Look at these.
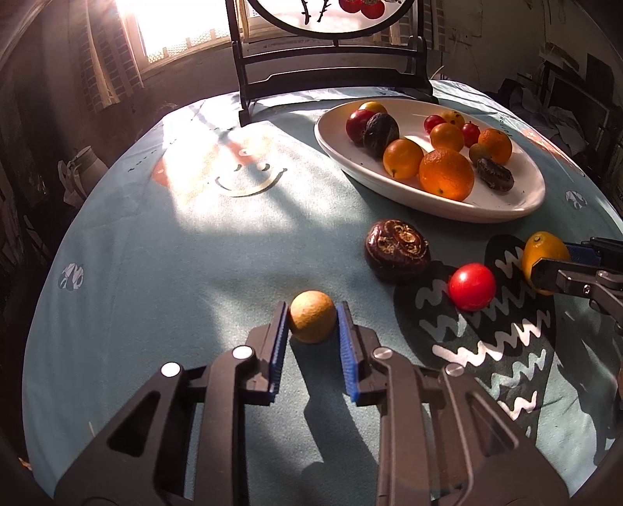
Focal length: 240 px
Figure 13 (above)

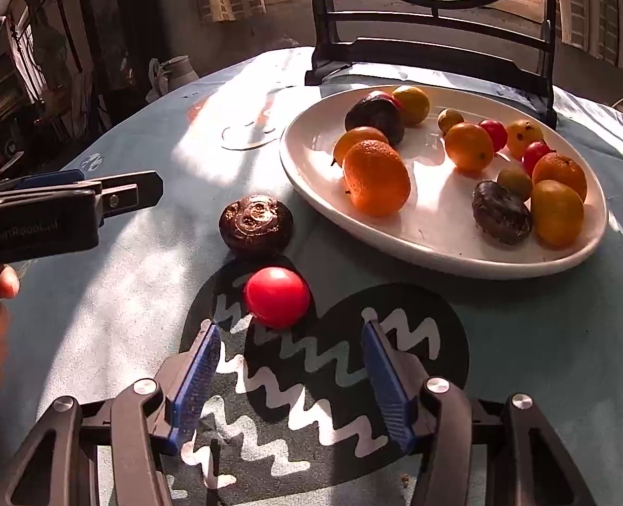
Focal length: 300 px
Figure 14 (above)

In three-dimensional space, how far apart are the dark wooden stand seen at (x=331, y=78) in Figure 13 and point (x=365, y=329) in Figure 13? About 43.2 centimeters
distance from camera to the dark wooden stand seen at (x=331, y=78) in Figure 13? About 35.8 centimeters
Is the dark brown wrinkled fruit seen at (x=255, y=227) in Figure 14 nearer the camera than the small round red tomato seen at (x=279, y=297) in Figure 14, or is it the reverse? The small round red tomato
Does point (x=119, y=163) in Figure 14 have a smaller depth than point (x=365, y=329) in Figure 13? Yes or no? No
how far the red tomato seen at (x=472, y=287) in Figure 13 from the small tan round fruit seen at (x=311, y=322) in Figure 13 About 9.1 centimeters
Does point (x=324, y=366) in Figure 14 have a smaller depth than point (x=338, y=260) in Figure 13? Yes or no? Yes
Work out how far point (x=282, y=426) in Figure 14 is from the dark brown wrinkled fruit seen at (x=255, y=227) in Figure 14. About 10.7 centimeters
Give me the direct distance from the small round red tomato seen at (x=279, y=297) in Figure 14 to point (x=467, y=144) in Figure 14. About 17.0 centimeters
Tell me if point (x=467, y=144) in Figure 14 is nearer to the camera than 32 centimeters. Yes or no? Yes
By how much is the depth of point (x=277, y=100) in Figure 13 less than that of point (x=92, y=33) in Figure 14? 65.3 centimeters
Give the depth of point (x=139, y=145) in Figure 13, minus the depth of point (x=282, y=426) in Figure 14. 21.9 centimeters
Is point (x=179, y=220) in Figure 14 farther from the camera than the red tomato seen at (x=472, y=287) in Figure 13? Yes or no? Yes
